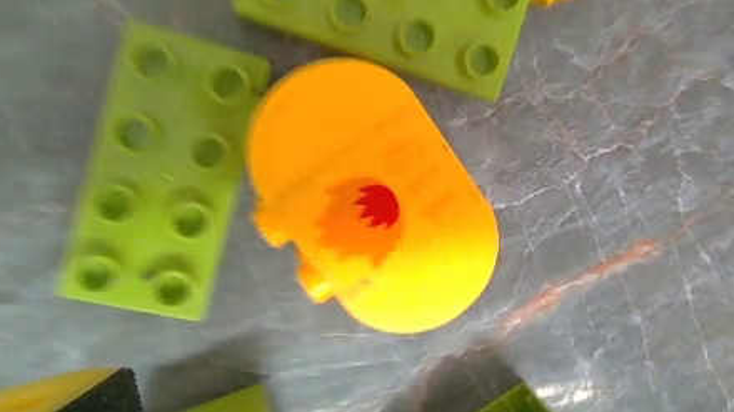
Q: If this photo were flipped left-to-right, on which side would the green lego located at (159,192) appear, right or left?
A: Right.
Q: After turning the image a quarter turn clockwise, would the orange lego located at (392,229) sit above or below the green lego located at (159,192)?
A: Below.
